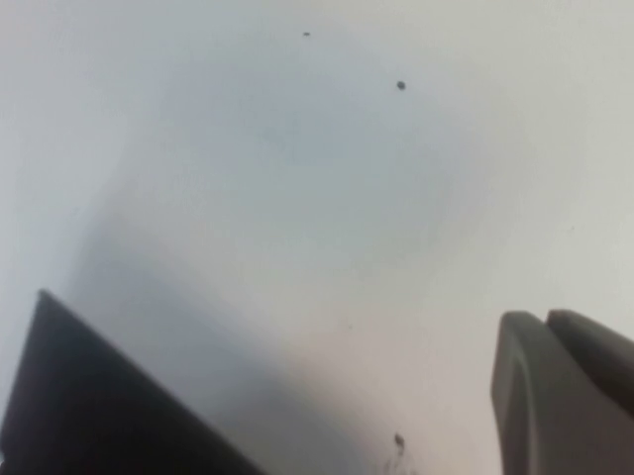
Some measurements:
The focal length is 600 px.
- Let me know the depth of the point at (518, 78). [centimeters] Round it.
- around 23 centimeters
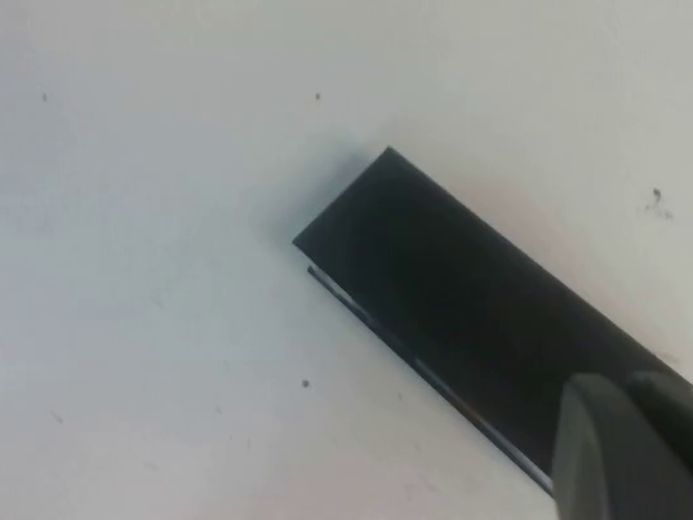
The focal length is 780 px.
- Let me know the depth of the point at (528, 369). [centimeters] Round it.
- around 35 centimeters
